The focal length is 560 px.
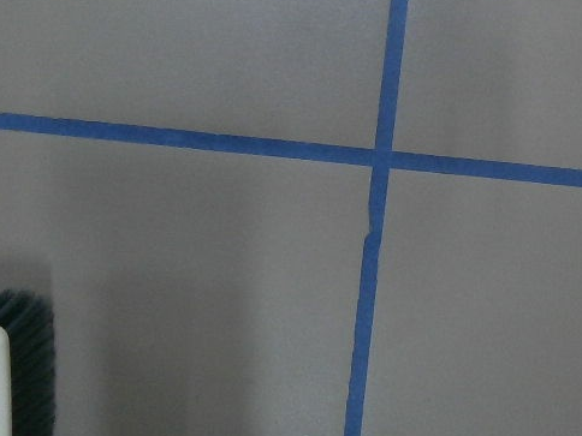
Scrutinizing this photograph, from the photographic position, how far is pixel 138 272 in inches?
13.05

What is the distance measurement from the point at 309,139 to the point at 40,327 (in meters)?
0.19

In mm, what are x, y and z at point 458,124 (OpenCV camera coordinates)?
(96, -54, 314)

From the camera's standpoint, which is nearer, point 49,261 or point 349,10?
point 349,10

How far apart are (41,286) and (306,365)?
162 mm

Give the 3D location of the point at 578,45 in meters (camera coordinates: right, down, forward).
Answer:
(0.164, -0.099, 0.307)

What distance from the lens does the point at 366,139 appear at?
1.043ft

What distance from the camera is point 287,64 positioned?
1.040 feet

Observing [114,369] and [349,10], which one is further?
[114,369]

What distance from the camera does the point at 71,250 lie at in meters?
0.33

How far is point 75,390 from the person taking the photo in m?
0.34

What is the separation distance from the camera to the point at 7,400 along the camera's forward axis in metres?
0.29

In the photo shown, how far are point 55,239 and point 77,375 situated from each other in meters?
0.08

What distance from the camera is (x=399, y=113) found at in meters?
0.32

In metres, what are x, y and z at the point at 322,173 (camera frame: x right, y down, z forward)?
(0.019, -0.026, 0.321)

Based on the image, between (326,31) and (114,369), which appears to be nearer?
(326,31)

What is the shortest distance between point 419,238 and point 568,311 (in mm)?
98

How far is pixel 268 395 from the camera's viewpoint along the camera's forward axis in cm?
33.3

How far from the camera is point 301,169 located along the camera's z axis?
1.055 ft

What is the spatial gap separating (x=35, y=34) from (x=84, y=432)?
0.772 ft

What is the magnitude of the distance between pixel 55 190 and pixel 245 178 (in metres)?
0.11
